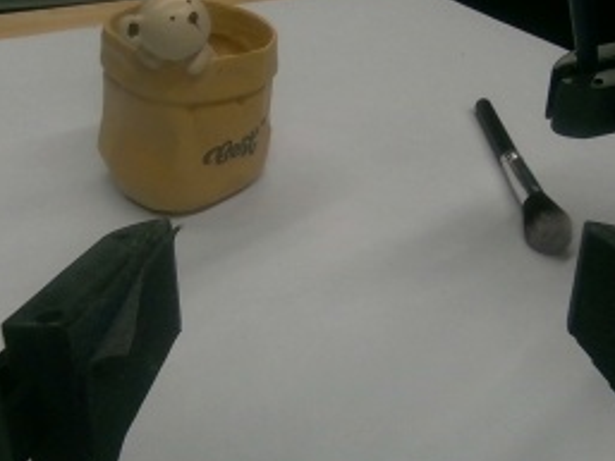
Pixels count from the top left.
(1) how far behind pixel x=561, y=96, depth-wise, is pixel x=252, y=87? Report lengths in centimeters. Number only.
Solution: 6.0
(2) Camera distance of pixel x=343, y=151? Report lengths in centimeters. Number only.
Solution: 31.7
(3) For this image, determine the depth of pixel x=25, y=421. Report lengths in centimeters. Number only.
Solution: 6.3
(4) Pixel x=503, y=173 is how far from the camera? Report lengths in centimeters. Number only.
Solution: 32.5
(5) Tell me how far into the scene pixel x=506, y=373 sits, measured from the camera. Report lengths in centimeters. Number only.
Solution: 20.9
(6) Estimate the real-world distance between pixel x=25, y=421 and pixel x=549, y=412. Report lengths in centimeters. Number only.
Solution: 19.2
